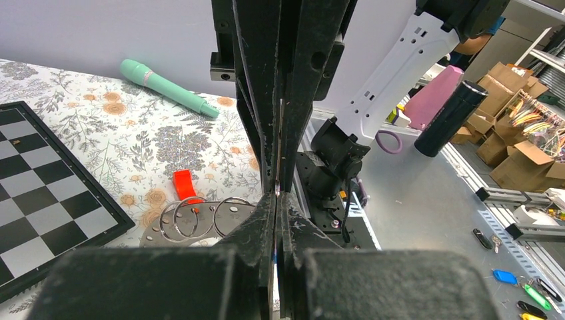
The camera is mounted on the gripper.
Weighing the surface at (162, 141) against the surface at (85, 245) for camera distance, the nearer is the surface at (85, 245).
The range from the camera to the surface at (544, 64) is 131.1 inches.
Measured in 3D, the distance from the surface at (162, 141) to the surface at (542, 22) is 172.9 inches.
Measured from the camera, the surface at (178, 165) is 19.9 inches away.
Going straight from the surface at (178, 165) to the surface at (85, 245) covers 7.8 inches.
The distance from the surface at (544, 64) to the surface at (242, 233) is 181.6 inches.
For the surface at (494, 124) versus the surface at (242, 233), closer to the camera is the surface at (242, 233).
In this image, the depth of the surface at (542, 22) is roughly 125.8 inches.
